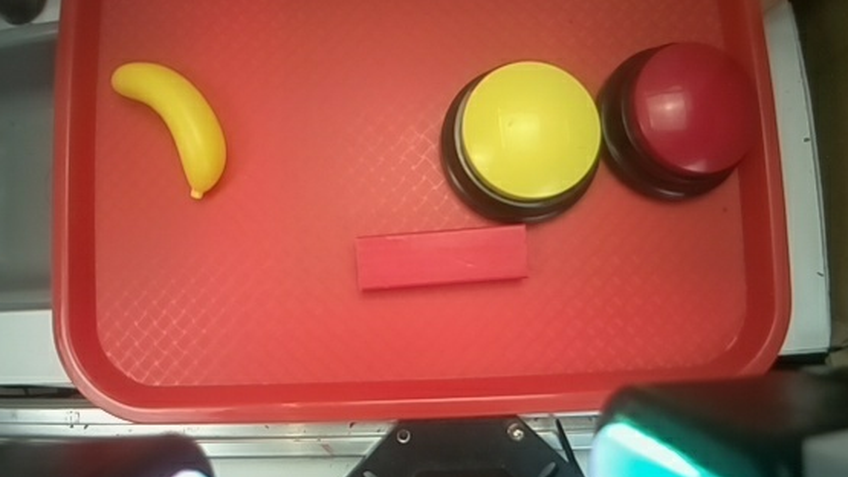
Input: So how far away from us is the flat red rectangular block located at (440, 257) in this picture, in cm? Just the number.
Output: 28.7
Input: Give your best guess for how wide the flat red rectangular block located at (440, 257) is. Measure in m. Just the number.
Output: 0.030
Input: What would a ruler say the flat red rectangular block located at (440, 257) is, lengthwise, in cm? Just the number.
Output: 9.7
